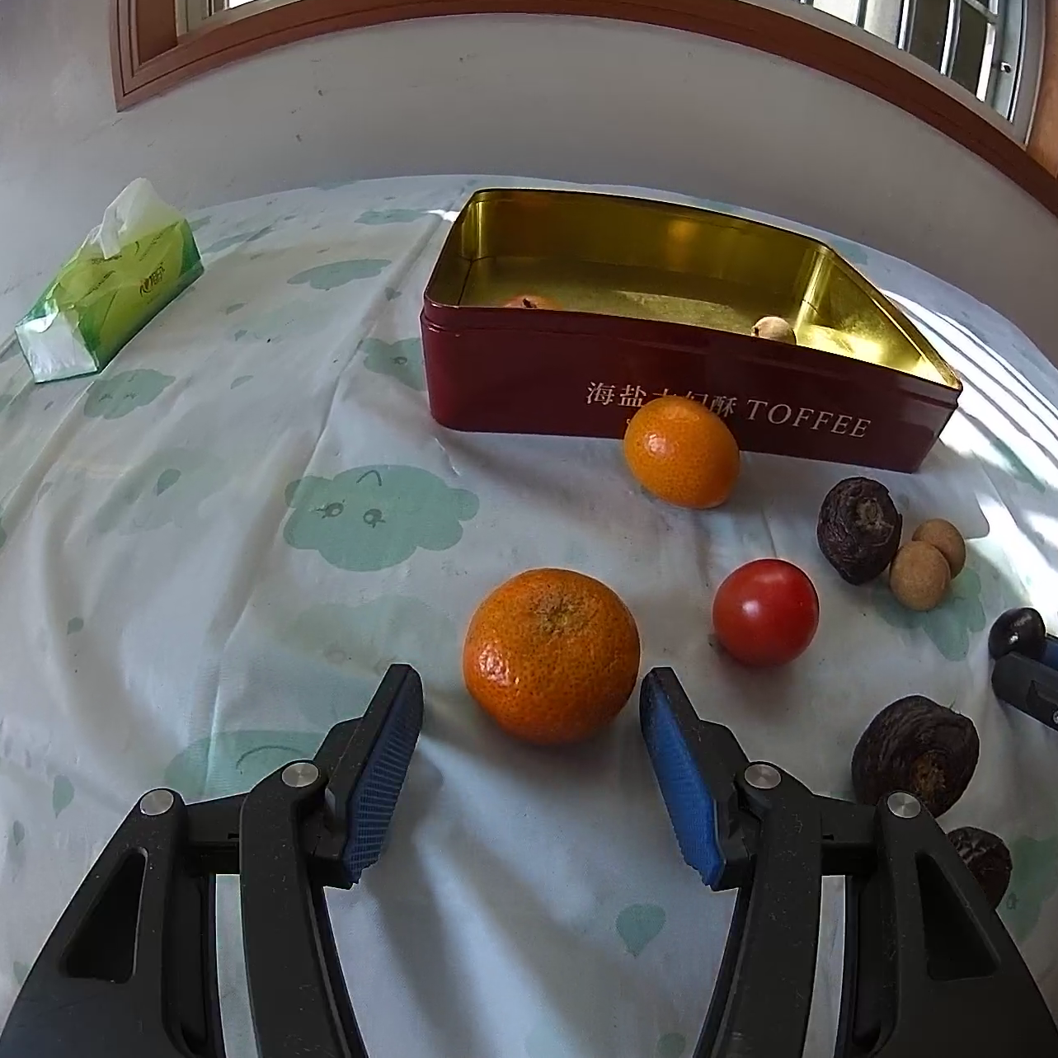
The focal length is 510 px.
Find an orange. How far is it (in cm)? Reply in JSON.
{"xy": [551, 650], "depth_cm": 10.4}
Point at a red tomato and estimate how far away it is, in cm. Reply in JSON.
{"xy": [766, 605], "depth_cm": 11.8}
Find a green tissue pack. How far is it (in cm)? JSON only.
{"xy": [134, 263], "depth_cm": 22.7}
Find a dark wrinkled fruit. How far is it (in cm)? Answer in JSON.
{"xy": [858, 531], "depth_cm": 14.4}
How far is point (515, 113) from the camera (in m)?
0.458
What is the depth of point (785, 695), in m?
0.128
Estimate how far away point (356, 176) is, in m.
0.527
